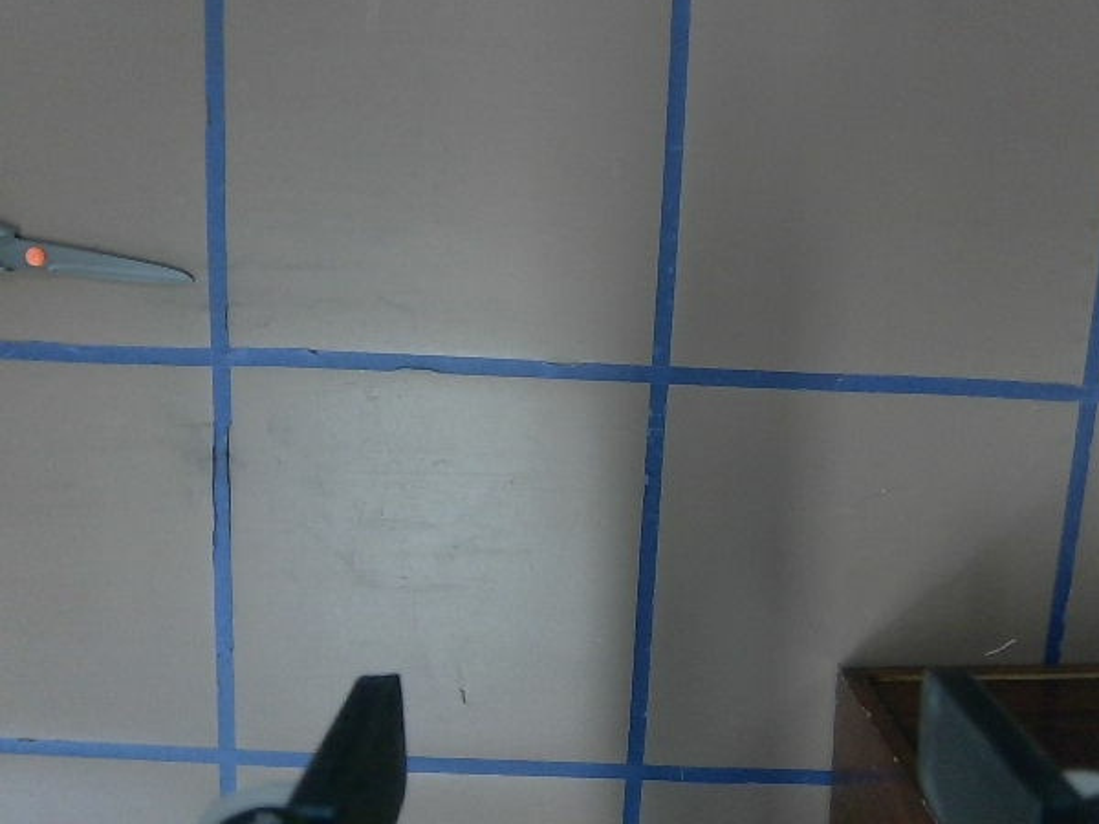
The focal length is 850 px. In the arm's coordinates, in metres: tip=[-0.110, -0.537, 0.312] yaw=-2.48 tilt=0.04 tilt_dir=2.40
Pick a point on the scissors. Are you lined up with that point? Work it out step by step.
Scissors: at (55, 257)
Going straight down, the gripper lands at: (609, 410)
Error right in the image: about -0.297 m
Error up in the image: about 0.088 m
Image right, in the arm's axes = (cos(yaw), sin(yaw)) = (cos(-2.48), sin(-2.48)) = (-0.789, -0.614)
Image up, in the arm's axes = (-sin(yaw), cos(yaw)) = (0.614, -0.789)
Move = error right * image right + error up * image up = -0.297 * (-0.789, -0.614) + 0.088 * (0.614, -0.789) = (0.288, 0.113) m
Goal = tip + move = (-0.110, -0.537) + (0.288, 0.113) = (0.178, -0.424) m
Distance to move = sqrt(0.288^2 + 0.113^2) = 0.309 m
Lined up (within 0.02 m)? 0.309 >= 0.02, so no
